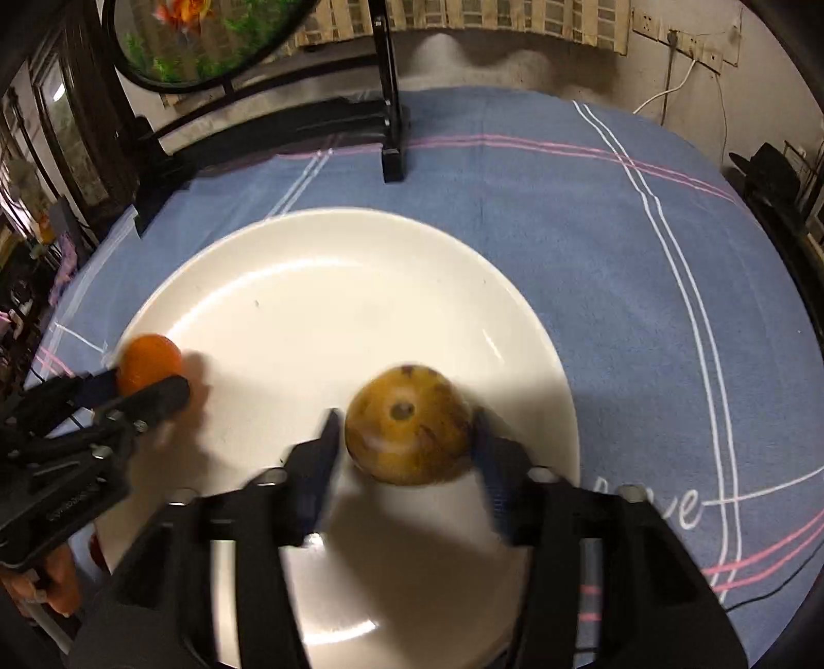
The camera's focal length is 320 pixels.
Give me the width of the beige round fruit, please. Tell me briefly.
In reality, the beige round fruit is 0.042m wide.
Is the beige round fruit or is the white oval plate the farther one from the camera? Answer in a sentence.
Ranking the beige round fruit and the white oval plate by depth, the farther comes out as the white oval plate.
